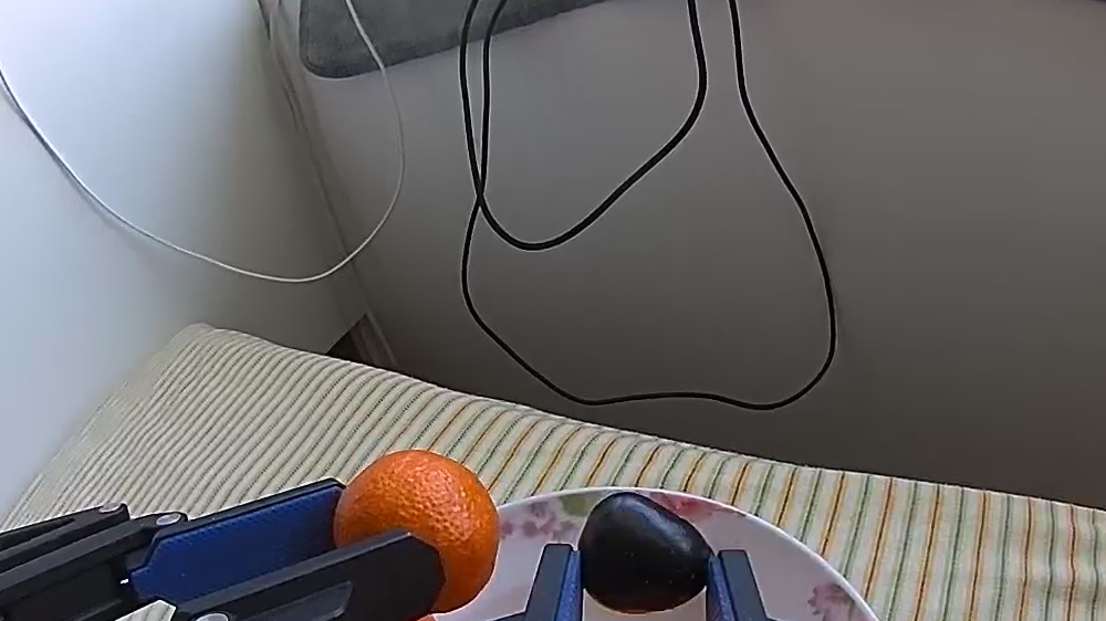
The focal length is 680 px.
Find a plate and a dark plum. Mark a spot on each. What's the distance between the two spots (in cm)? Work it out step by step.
Plate: pixel (811, 572), depth ≈ 18.9 cm
Dark plum: pixel (645, 567), depth ≈ 11.5 cm
Gap in the image plane ≈ 5.4 cm
Depth gap = 18.9 - 11.5 = 7.4 cm
Straight-line distance = sqrt(gap in the image plane^2 + depth gap^2) = sqrt(5.4^2 + 7.4^2) = 9.2 cm
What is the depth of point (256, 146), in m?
0.45
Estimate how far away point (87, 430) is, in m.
0.34
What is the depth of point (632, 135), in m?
0.38
